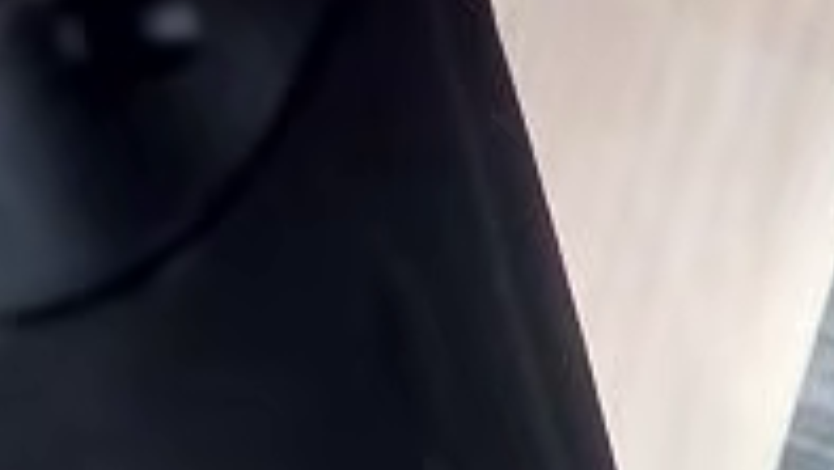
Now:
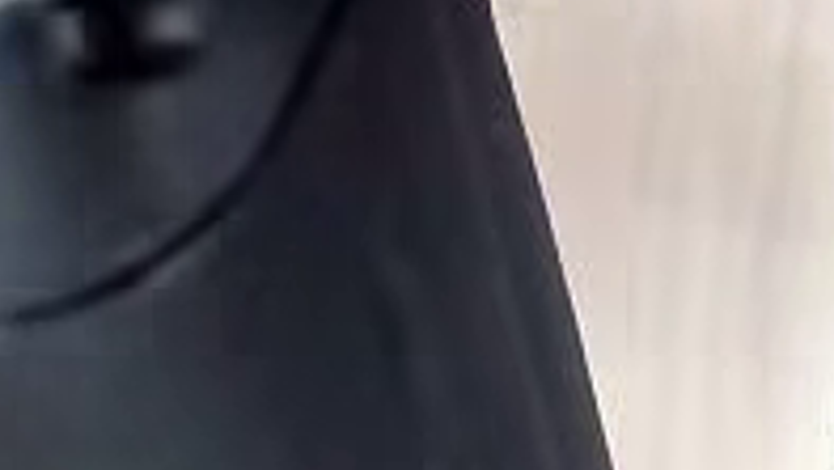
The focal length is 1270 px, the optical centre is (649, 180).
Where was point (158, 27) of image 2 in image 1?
on the gripper
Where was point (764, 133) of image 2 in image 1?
out of view
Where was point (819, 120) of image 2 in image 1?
out of view
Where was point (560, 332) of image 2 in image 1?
on the gripper
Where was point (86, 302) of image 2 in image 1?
on the gripper
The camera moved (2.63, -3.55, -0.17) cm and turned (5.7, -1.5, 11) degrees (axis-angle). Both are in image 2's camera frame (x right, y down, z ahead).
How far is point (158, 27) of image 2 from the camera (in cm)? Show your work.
Match in image 1: it moves with the camera, so can't triangulate
Estimated depth ≈ 4.3 cm
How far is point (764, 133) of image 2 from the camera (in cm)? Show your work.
Match in image 1: out of view, so can't triangulate
Estimated depth ≈ 62.4 cm
